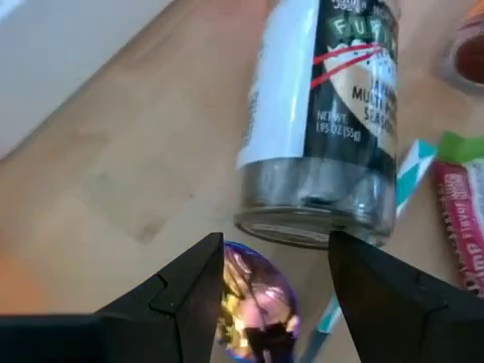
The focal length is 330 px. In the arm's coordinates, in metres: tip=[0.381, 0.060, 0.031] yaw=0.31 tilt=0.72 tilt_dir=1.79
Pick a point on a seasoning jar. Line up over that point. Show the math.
Seasoning jar: at (322, 121)
Going straight down, the gripper lands at: (262, 255)
Error right in the image ≈ 0.013 m
Error up in the image ≈ 0.033 m
Image right, in the arm's axes = (cos(yaw), sin(yaw)) = (cos(0.31), sin(0.31)) = (0.952, 0.305)
Image up, in the arm's axes = (-sin(yaw), cos(yaw)) = (-0.305, 0.952)
Move = error right × image right + error up × image up = 0.013 × (0.952, 0.305) + 0.033 × (-0.305, 0.952) = (0.002, 0.035) m
Target = tip + move = (0.381, 0.060) + (0.002, 0.035) = (0.383, 0.095) m
Length of the move = √(0.002² + 0.035²) = 0.035 m
Already lined up (within 0.02 m)? 0.035 ≥ 0.02, so no
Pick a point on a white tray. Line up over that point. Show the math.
White tray: at (0, 71)
Going straight down, the gripper lands at: (262, 255)
Error right in the image ≈ -0.099 m
Error up in the image ≈ 0.059 m
Image right, in the arm's axes = (cos(yaw), sin(yaw)) = (cos(0.31), sin(0.31)) = (0.952, 0.305)
Image up, in the arm's axes = (-sin(yaw), cos(yaw)) = (-0.305, 0.952)
Move = error right × image right + error up × image up = -0.099 × (0.952, 0.305) + 0.059 × (-0.305, 0.952) = (-0.112, 0.026) m
Target = tip + move = (0.381, 0.060) + (-0.112, 0.026) = (0.269, 0.086) m
Length of the move = √((-0.112)² + 0.026²) = 0.115 m
Already lined up (within 0.02 m)? 0.115 ≥ 0.02, so no
